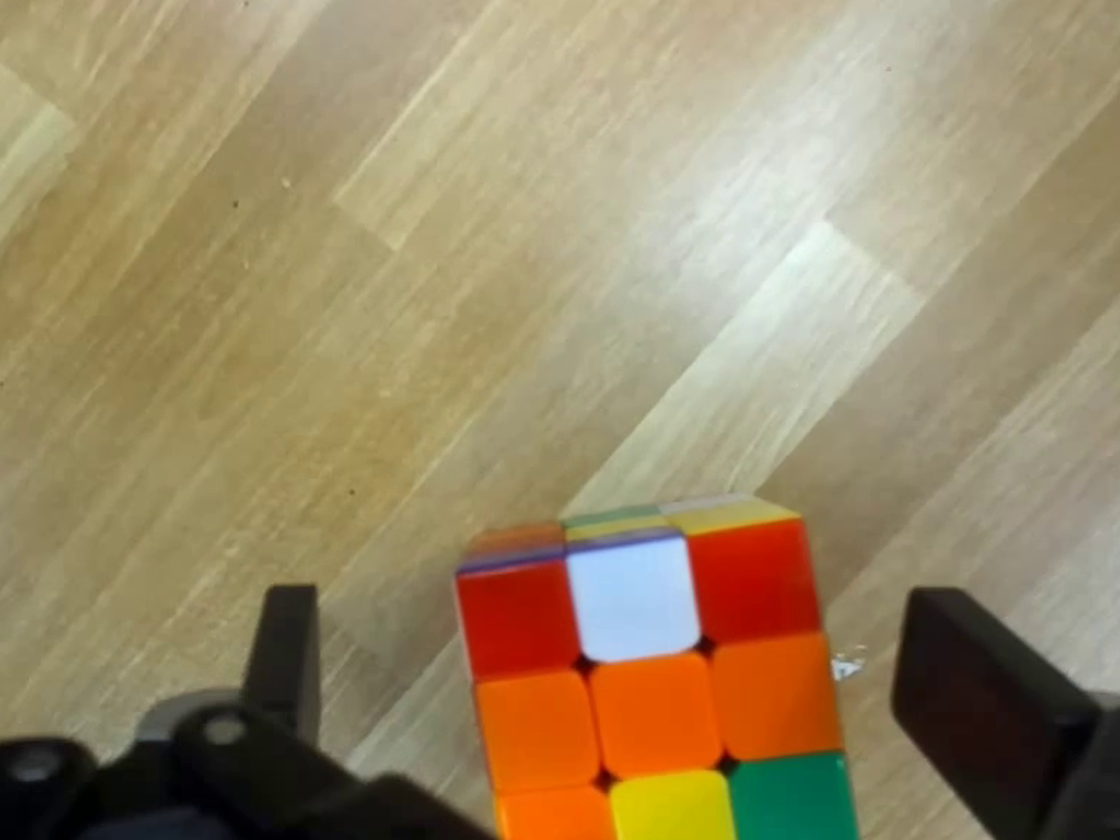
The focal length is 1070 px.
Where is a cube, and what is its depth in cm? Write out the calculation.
Position in the image: (637, 609)
Endpoints: (479, 722), (829, 665)
Apparent span = √((829 - 479)² + (722 - 665)²) = 355 px
True span ≈ 5.0 cm
Depth = focal length × true span / apparent span = 1070 × 5.0 / 355 = 15.1 cm
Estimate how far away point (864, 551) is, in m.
0.21
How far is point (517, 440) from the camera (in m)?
0.22
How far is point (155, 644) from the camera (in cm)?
23.1
